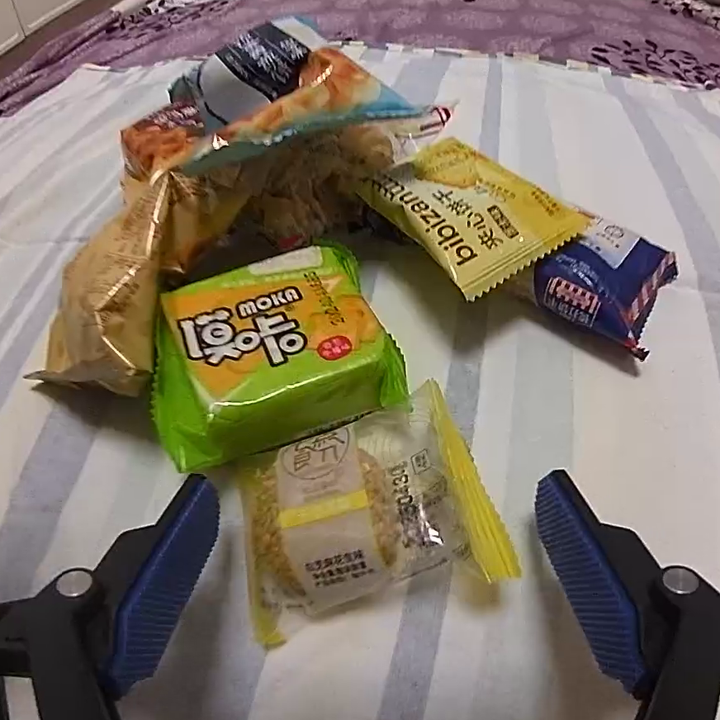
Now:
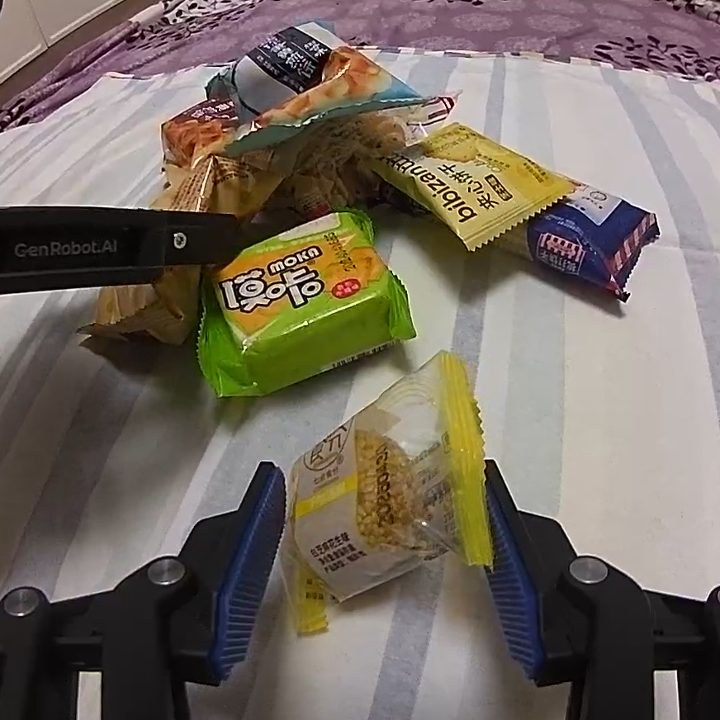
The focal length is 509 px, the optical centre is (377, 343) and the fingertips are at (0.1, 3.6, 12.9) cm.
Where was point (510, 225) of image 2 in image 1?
[516, 269]
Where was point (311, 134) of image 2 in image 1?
[284, 148]
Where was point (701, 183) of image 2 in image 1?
[717, 213]
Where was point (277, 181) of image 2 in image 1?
[244, 199]
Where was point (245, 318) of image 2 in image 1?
[211, 373]
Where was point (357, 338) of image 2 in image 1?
[342, 404]
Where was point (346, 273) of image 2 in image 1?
[333, 328]
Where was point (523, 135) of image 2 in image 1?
[524, 152]
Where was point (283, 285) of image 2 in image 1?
[256, 334]
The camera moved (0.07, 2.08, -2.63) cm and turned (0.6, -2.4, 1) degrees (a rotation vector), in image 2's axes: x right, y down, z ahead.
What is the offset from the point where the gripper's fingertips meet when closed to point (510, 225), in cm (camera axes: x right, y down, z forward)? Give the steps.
Same point in image 1: (516, 269)
Lens distortion: small
With the camera's turn undone = (516, 269) rotated by (-0.6, 2.4, -1) degrees = (538, 271)
Parallax in y = 271 - 225 = 46 px
Pixels from centre = 271 - 343 = -72 px
Depth = (focal length * move down - pixels from centre * move ahead) / parallax = (509 * 2.08 - (-72) * (-2.63)) / 46 = (1058.72 - 189.36) / 46 = 869.36 / 46 = 18.9 cm
Right of the camera ≈ 5.1 cm
Down from the camera ≈ -4.6 cm
From the fingertips = (right, down, depth) - fingertips = (5.1, -4.6, 18.9) - (0.1, 3.6, 12.9) = (5.0, -8.2, 6.0) cm
Would closing now pinch that exact spot? no
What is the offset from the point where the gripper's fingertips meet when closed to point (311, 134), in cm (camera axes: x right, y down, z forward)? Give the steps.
Same point in image 1: (284, 148)
Lens distortion: too large to triangulate
Estimated depth ≈ 20.1 cm
Right of the camera ≈ -2.8 cm
Down from the camera ≈ -8.8 cm
From the fingertips = (right, down, depth) - fingertips = (-2.8, -8.8, 20.1) - (0.1, 3.6, 12.9) = (-2.9, -12.4, 7.2) cm
Would closing now pinch that exact spot? no
